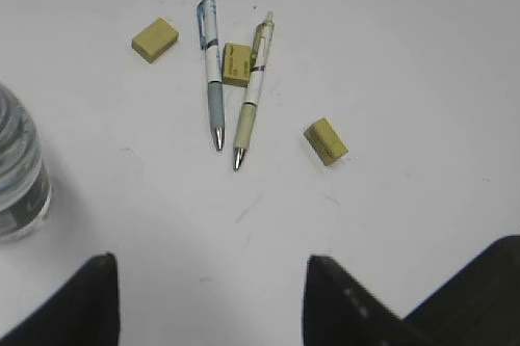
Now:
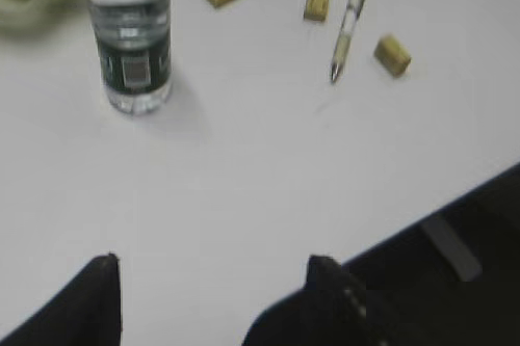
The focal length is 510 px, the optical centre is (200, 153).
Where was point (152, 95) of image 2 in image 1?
[21, 229]
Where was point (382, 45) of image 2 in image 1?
[314, 130]
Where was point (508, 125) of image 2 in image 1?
[441, 229]
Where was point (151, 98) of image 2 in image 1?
[21, 230]
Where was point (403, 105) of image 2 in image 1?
[332, 207]
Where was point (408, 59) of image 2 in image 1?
[344, 151]
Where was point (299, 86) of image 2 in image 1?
[214, 183]
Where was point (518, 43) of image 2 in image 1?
[458, 114]
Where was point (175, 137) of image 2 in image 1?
[57, 271]
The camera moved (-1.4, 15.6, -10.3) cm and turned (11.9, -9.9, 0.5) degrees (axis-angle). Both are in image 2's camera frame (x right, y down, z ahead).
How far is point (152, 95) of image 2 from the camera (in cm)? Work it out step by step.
Same point in image 1: (21, 229)
Lens distortion: small
With the camera's turn undone = (21, 229) rotated by (-11.9, 9.9, -0.5) degrees = (110, 338)
Disparity in y = 338 − 95 = 243 px
Pixels from centre = 338 − 153 = 185 px
Depth = (focal length × move down − pixels from centre × move ahead) ÷ disparity = (510 × 15.6 − 185 × (-10.3)) ÷ 243 = (7956 − (-1905.5)) ÷ 243 = 9861.5 ÷ 243 = 40.6 cm
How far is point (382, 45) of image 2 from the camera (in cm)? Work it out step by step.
Same point in image 1: (314, 130)
Lens distortion: small
With the camera's turn undone = (314, 130) rotated by (-11.9, 9.9, -0.5) degrees = (414, 237)
Disparity in y = 237 − 45 = 192 px
Pixels from centre = 237 − 153 = 84 px
Depth = (focal length × move down − pixels from centre × move ahead) ÷ disparity = (510 × 15.6 − 84 × (-10.3)) ÷ 192 = (7956 − (-865.2)) ÷ 192 = 8821.2 ÷ 192 = 45.9 cm
